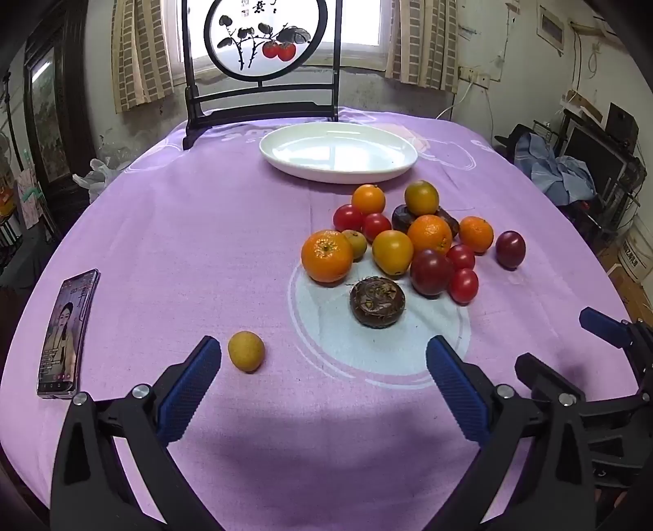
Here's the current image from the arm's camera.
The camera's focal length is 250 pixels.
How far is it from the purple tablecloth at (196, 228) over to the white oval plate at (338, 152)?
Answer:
27 centimetres
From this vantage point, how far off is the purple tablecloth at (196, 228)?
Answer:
26 centimetres
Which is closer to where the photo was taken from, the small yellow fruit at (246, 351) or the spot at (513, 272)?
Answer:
the small yellow fruit at (246, 351)
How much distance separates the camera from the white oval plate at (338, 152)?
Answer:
40 centimetres
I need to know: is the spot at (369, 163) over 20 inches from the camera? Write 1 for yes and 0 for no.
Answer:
0
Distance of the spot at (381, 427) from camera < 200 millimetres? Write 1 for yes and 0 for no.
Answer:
1
